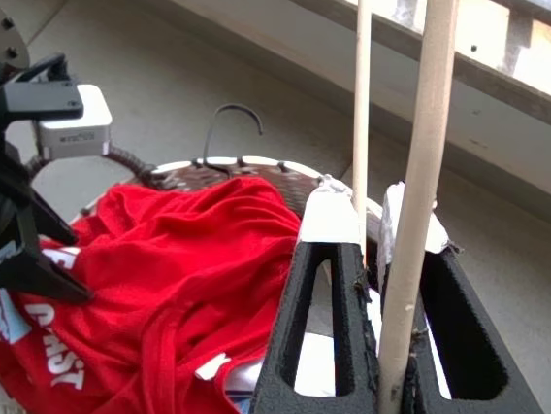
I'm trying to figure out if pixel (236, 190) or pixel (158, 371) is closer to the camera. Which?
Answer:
pixel (158, 371)
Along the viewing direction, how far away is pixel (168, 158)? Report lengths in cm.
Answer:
95.2 cm
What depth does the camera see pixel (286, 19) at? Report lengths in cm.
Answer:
77.6 cm
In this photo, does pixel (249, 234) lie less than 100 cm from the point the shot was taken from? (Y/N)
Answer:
Y
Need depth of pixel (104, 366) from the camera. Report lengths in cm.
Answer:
41.8 cm
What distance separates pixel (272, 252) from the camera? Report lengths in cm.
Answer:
47.2 cm
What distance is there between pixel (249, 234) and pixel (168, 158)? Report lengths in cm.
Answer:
48.4 cm
